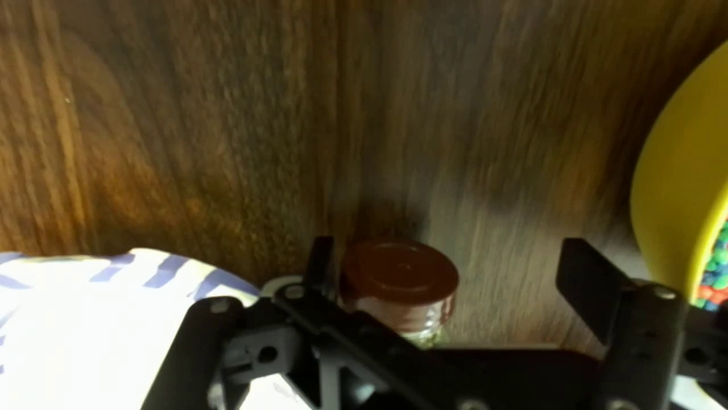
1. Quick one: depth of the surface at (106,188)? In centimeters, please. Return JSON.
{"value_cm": 15.1}
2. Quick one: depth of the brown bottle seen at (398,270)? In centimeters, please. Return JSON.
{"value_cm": 15.1}
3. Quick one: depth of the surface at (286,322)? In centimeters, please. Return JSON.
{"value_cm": 11.0}
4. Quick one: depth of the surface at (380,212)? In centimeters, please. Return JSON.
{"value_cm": 17.0}
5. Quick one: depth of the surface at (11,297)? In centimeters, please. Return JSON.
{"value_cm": 12.4}
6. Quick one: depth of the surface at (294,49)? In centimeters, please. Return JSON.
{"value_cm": 13.8}
